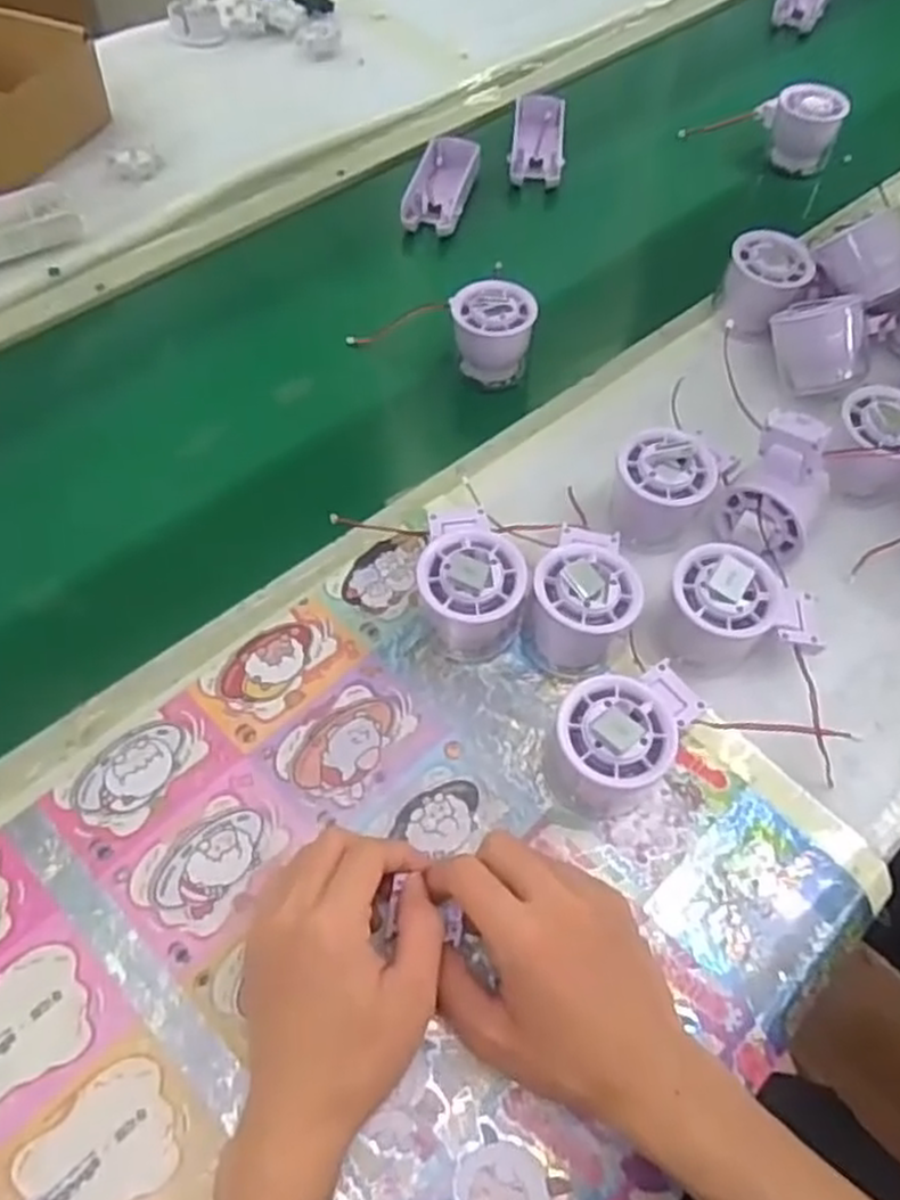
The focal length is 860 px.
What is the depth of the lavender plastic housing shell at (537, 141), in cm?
77.6
